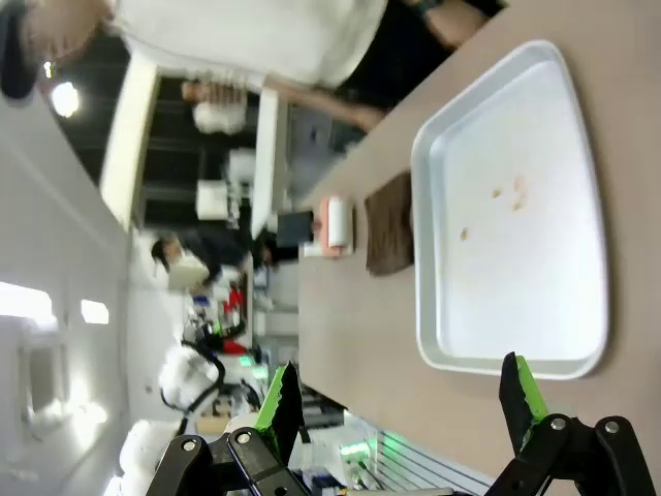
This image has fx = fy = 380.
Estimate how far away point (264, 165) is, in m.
2.155
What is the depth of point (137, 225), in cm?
575.5
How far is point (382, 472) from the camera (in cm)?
88.0
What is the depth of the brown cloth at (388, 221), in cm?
69.2
